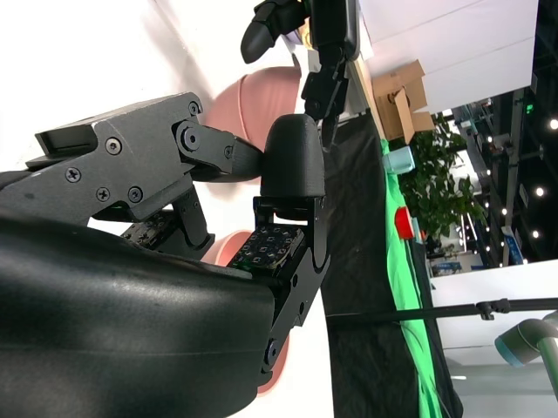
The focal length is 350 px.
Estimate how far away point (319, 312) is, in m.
0.574
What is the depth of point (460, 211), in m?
3.356
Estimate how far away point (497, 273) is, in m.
1.608
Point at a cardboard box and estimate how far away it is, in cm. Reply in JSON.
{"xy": [399, 95], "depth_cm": 208.4}
